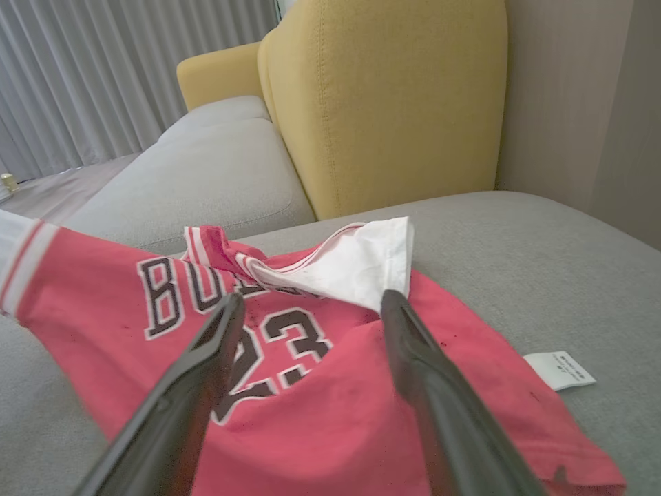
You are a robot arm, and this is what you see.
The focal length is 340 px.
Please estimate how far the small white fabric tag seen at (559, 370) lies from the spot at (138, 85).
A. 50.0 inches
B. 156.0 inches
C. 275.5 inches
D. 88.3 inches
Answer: B.
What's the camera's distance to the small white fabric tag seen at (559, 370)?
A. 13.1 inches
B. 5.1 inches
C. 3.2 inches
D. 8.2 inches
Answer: D.
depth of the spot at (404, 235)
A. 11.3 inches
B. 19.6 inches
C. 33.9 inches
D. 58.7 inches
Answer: A.
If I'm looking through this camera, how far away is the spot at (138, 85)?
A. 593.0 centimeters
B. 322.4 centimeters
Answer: B.
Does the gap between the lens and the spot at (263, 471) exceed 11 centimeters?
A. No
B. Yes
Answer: B.
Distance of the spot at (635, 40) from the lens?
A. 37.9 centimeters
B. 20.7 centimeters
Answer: A.
